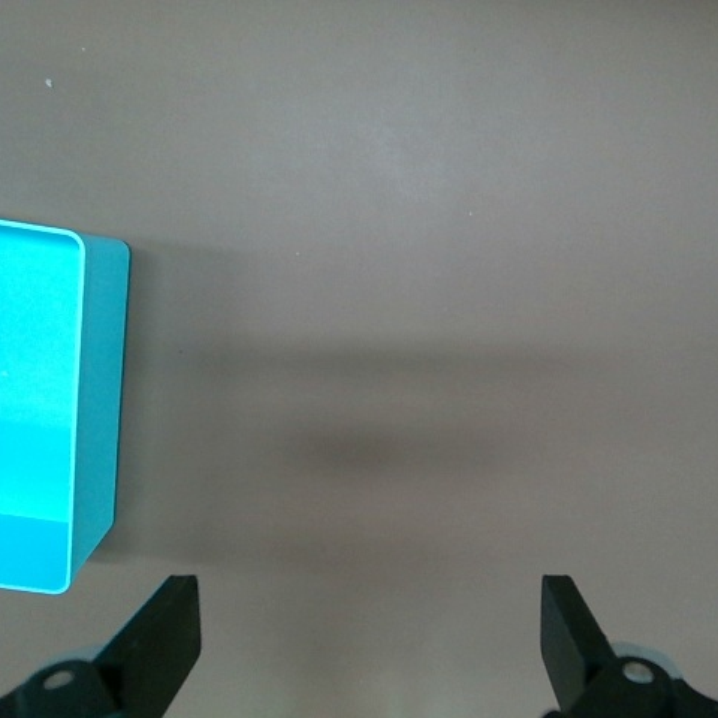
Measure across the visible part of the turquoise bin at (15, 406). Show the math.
Real span ≈ 33.4 cm
Edge pixels: (7, 589), (28, 224)
Span in the image = √((28 - 7)² + (589 - 224)²) = 366 px
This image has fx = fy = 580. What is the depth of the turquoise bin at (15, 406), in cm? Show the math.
Distance from the camera = focal length · real span / span in the image = 580 · 33.4 / 366 = 52.9 cm
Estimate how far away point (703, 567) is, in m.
0.63
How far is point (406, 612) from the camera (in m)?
0.64
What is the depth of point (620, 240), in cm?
55.1
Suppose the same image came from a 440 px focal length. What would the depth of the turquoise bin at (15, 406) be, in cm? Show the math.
Distance from the camera = focal length · real span / span in the image = 440 · 33.4 / 366 = 40.2 cm
